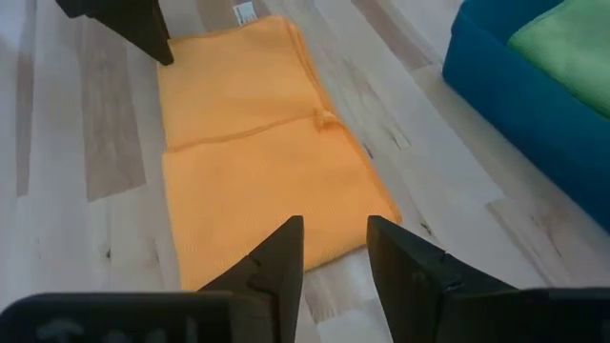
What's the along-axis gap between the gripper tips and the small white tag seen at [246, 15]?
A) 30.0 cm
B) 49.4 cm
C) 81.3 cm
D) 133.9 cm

A

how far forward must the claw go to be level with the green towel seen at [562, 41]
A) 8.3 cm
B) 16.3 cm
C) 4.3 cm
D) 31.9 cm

B

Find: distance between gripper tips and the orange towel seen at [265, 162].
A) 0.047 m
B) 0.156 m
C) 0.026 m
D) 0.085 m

B

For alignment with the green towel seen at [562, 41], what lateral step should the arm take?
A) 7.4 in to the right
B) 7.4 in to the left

A

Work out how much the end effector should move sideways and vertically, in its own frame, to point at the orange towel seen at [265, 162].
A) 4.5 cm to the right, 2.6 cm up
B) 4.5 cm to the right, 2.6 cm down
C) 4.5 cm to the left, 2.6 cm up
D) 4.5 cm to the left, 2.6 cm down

D

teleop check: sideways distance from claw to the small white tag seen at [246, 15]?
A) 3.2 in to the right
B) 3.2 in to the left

B

